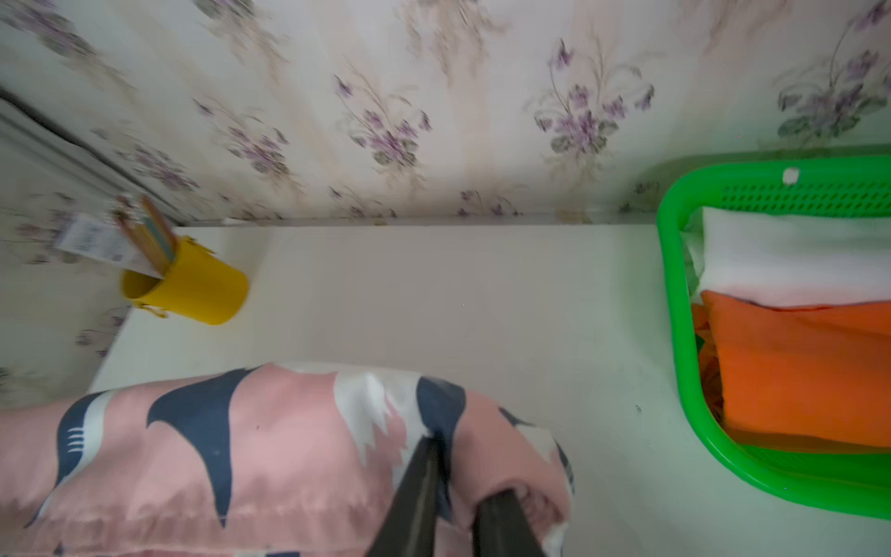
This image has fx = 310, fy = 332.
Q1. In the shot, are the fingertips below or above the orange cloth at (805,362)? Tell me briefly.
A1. In the shot, the fingertips are below the orange cloth at (805,362).

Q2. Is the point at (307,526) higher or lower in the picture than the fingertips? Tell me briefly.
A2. In the picture, the point at (307,526) appears lower than the fingertips.

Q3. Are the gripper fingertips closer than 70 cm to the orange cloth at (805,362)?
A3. Yes

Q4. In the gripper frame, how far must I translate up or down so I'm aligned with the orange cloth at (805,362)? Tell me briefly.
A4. It's 8.3 cm down.

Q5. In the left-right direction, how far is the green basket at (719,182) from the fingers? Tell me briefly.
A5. For the green basket at (719,182): 28.3 cm right.

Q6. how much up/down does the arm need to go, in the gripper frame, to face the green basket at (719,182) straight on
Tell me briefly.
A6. A correction of 2.5 cm up.

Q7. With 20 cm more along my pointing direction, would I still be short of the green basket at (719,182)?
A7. Yes

